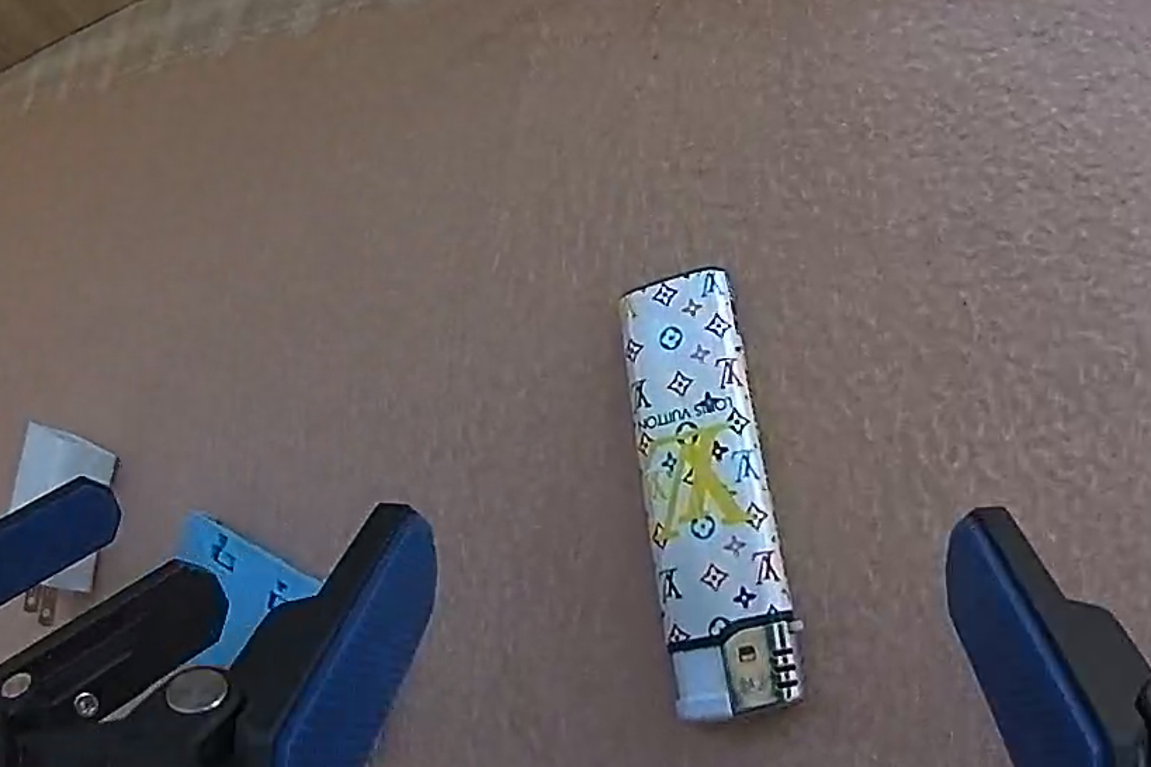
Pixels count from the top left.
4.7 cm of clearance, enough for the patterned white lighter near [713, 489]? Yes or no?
Yes.

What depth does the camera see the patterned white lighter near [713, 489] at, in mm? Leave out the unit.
148

